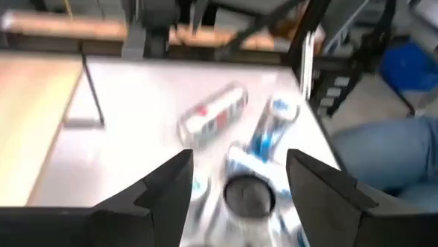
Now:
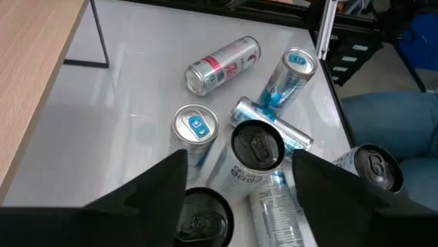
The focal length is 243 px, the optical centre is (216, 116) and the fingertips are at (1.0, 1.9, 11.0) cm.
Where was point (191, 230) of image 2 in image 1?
out of view
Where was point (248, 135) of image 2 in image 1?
[238, 189]
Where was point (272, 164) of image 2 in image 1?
[266, 211]
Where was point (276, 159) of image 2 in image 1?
[269, 207]
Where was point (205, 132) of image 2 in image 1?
[198, 187]
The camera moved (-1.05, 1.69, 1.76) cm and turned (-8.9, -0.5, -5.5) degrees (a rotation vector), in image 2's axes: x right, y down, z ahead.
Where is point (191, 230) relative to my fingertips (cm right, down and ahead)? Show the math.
In image 1: out of view, so can't triangulate
Depth ≈ 18.3 cm
Right of the camera = (x − centre x) × depth ÷ focal length = (191 − 216) × 18.3 ÷ 243 = -1.9 cm
Down from the camera = (y − centre y) × depth ÷ focal length = (230 − 116) × 18.3 ÷ 243 = 8.6 cm
Offset = (right, down, depth) − fingertips = (-1.9, 8.6, 18.3) − (1.0, 1.9, 11.0) = (-2.9, 6.7, 7.3) cm
Would the fingertips close on that exact spot? no
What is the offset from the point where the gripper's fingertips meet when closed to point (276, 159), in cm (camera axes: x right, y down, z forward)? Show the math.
In image 1: (269, 207)
Lens distortion: small
Corrected for the turn = (269, 207) rotated by (8.9, 0.5, 5.5) degrees = (262, 171)
Parallax in x = 262 − 276 = -14 px
Pixels from centre = 262 − 216 = 46 px
Depth = (focal length × move right − pixels from centre × move ahead) ÷ parallax = (243 × (-1.05) − 46 × 1.76) ÷ (-14) = (-255.15 − 80.96) ÷ (-14) = -336.11 ÷ (-14) = 24.0 cm
Right of the camera = (x − centre x) × depth ÷ focal length = (276 − 216) × 24.0 ÷ 243 = 5.9 cm
Down from the camera = (y − centre y) × depth ÷ focal length = (159 − 116) × 24.0 ÷ 243 = 4.2 cm
Offset = (right, down, depth) − fingertips = (5.9, 4.2, 24.0) − (1.0, 1.9, 11.0) = (4.9, 2.3, 13.0) cm
Would the fingertips close on that exact spot? no
